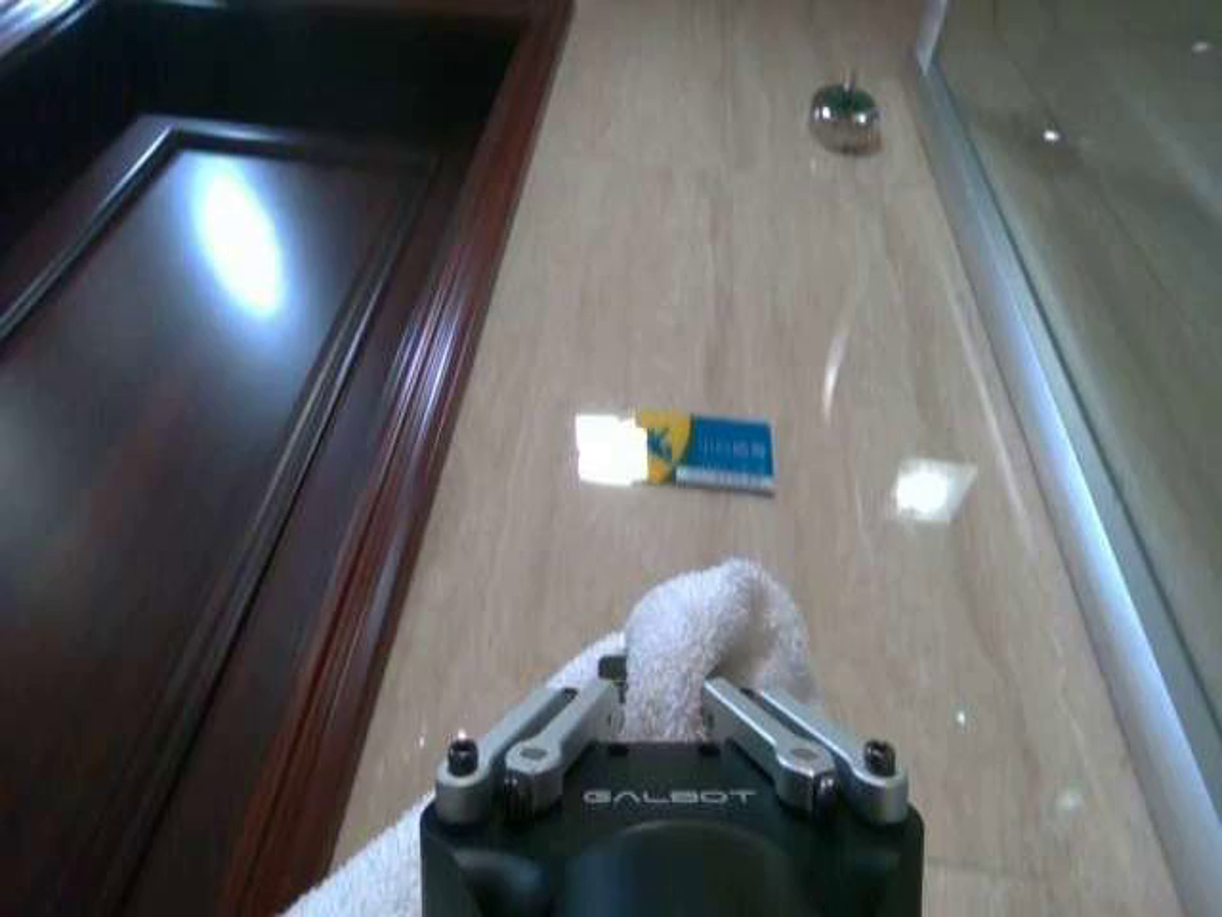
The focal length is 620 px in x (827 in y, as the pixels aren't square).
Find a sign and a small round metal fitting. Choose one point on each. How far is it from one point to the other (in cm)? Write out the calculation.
Sign: at (680, 451), depth ≈ 49.0 cm
Small round metal fitting: at (846, 115), depth ≈ 77.9 cm
Offset across the image ≈ 39.9 cm
Depth offset = 77.9 - 49.0 = 28.9 cm
Straight-line distance = √(offset across the image² + depth offset²) = √(39.9² + 28.9²) = 49.3 cm
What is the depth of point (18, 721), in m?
0.47
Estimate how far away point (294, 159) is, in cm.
93.6
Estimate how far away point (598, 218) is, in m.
0.69
